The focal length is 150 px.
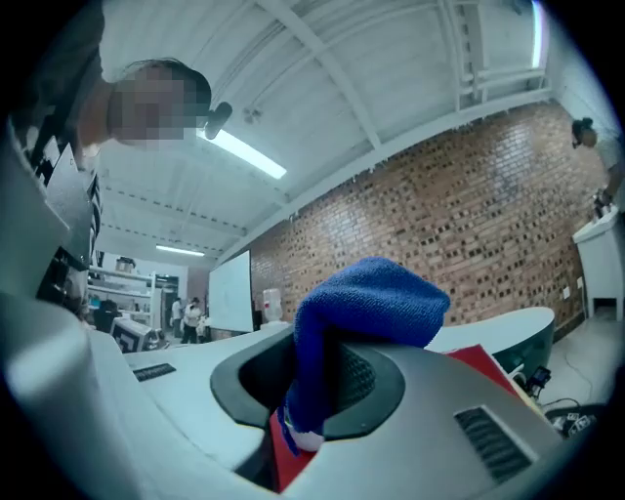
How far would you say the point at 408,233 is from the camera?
1413 mm

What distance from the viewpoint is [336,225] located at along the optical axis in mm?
2022

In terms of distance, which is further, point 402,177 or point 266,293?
point 266,293

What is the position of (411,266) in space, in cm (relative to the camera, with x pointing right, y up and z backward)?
(104.8, -17.2, -133.4)

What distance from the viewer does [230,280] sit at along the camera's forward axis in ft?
6.169

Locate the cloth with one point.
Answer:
(371, 303)

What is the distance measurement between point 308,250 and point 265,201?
5.204 ft

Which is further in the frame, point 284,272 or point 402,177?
point 284,272

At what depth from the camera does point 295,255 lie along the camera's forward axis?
239.7cm

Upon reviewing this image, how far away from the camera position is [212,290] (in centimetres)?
220.1

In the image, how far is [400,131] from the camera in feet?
5.693

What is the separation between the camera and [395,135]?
5.920 ft

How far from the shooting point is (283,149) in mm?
1952

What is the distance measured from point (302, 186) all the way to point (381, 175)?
1492 millimetres

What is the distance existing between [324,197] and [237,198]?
1.804 meters

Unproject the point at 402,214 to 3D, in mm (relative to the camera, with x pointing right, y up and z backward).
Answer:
(1055, 395, -1484)

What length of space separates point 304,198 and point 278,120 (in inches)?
51.65

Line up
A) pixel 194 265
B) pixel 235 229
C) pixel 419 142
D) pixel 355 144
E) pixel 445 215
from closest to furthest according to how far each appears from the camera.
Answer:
1. pixel 445 215
2. pixel 419 142
3. pixel 355 144
4. pixel 235 229
5. pixel 194 265
